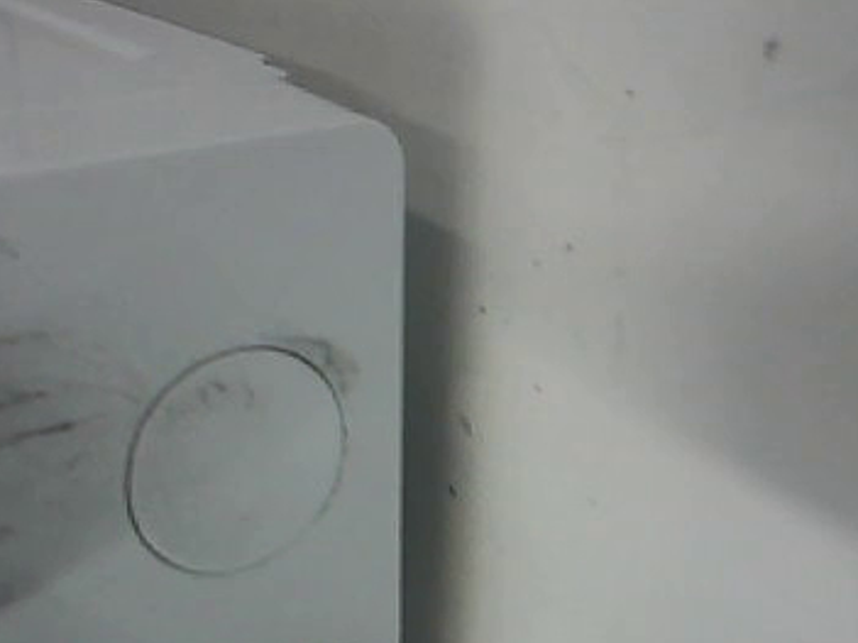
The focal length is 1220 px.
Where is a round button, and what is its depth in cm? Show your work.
Location: (238, 453)
Endpoints: (150, 544), (320, 375)
Span in pixels = √((320 - 150)² + (544 - 375)²) = 240 px
True span ≈ 3.4 cm
Distance from the camera = focal length × true span / span in pixels = 1220 × 3.4 / 240 = 17.3 cm
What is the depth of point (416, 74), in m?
0.20
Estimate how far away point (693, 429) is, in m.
0.16
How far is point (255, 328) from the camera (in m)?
0.17
